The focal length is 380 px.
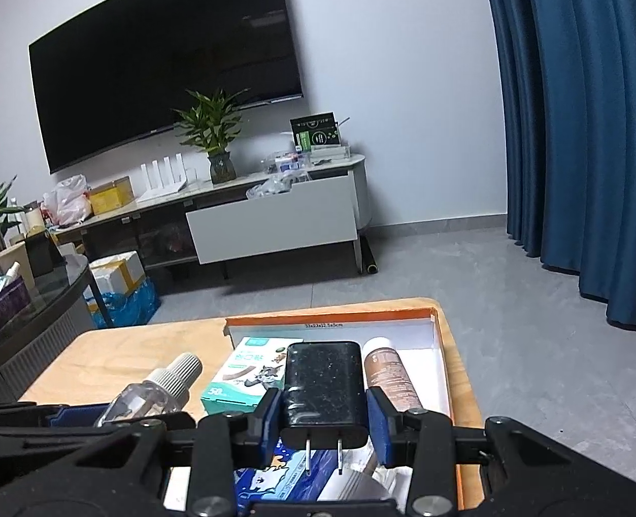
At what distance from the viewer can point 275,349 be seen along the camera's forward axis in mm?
372

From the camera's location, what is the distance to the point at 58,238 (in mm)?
1482

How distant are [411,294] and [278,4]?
1.374 metres

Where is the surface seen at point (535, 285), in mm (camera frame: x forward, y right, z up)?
(1238, 805, -79)

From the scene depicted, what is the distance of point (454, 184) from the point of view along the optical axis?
1730mm

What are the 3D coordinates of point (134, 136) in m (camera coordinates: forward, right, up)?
(1.637, -0.886, 0.617)

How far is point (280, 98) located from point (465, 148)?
2.878 ft

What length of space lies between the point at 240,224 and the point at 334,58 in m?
0.884

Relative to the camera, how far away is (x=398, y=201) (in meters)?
1.796

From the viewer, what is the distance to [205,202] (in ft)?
4.823

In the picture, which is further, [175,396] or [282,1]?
[282,1]

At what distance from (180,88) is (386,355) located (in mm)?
1657

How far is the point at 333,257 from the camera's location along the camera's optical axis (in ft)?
5.702

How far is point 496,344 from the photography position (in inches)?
38.47

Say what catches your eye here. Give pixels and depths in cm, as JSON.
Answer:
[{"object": "black charger", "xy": [324, 388], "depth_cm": 13.3}]

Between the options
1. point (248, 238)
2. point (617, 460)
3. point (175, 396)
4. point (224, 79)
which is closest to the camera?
point (175, 396)

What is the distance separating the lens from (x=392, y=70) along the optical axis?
1555 mm

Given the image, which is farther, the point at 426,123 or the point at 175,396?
the point at 426,123
